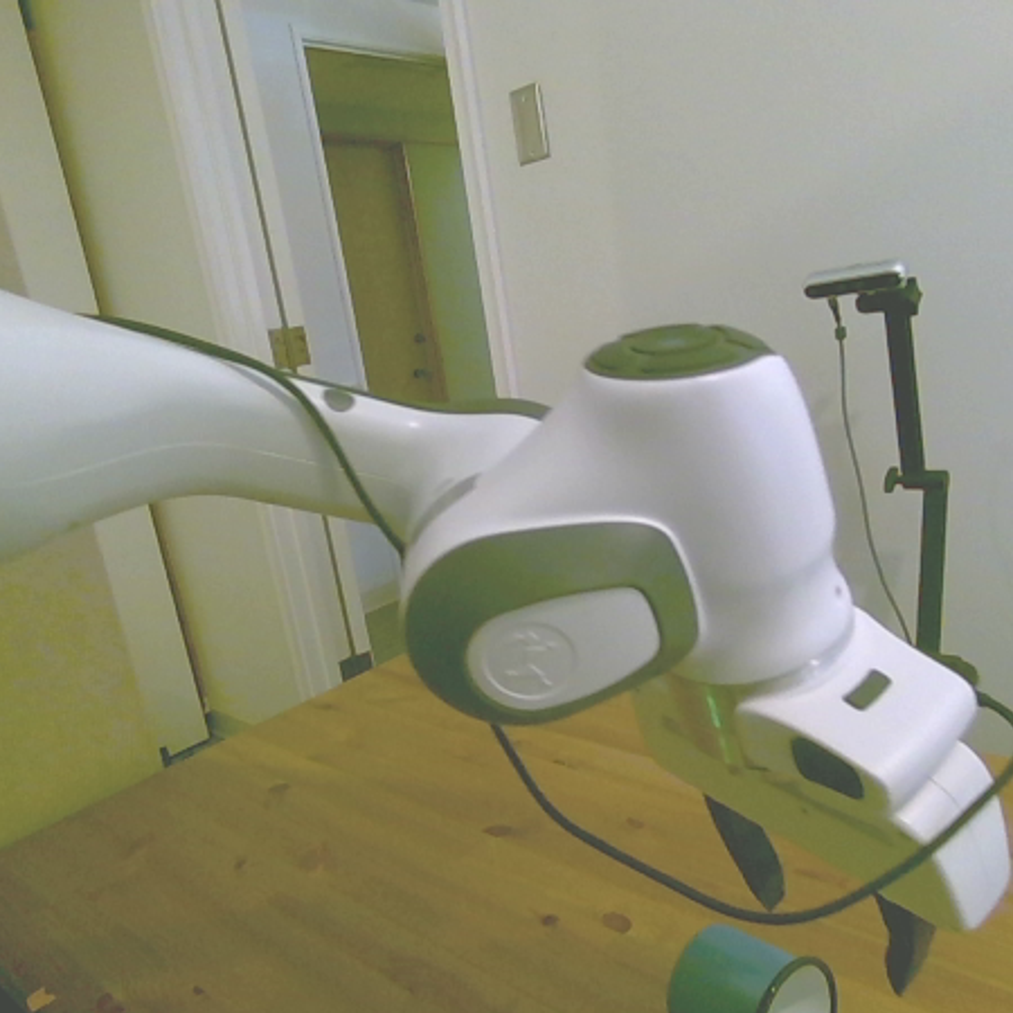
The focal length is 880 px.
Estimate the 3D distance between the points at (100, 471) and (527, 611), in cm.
17.2
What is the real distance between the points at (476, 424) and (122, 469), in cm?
14.7
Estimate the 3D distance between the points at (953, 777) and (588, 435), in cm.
19.2
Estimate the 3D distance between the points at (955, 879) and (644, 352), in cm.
22.9
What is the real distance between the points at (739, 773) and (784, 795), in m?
0.028
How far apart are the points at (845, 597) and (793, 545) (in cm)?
4.9
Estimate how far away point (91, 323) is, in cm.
32.9
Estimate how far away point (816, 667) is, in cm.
34.8
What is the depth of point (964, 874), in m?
0.336
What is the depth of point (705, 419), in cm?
30.0
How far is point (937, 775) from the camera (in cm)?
33.9
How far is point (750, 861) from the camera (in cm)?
48.6
